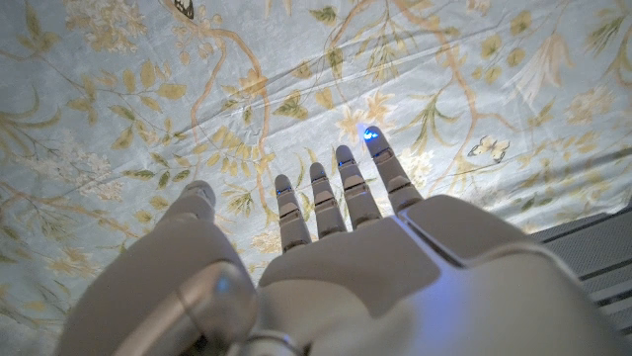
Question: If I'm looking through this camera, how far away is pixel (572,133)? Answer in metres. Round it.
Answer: 0.45

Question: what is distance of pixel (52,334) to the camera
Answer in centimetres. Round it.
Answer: 60

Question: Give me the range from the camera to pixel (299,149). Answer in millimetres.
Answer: 405

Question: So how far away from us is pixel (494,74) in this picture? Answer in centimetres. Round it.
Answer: 38

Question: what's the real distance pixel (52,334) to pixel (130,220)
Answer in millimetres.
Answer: 491

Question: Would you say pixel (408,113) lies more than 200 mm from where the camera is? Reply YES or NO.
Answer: YES.

